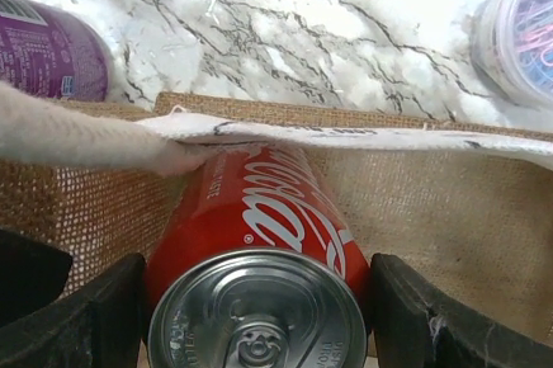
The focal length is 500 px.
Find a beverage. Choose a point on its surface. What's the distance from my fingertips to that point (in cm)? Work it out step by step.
Where the fingertips would meet: at (261, 263), depth ~ 14.9 cm
Beverage: at (258, 272), depth ~ 11.8 cm
Ahead = object depth - fingertip depth = 11.8 - 14.9 = -3.1 cm
Right of the fingertips ~ 0.1 cm
Down from the fingertips ~ -0.2 cm
Straight-line distance = sqrt(ahead**2 + right**2 + down**2) = sqrt((-3.1)**2 + 0.1**2 + (-0.2)**2) = 3.1 cm
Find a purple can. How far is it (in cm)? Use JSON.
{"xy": [32, 46], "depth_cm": 18.7}
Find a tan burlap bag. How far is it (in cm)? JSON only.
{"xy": [530, 246], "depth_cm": 24.9}
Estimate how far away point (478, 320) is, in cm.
9.4
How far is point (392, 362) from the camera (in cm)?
11.8
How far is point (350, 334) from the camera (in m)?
0.125
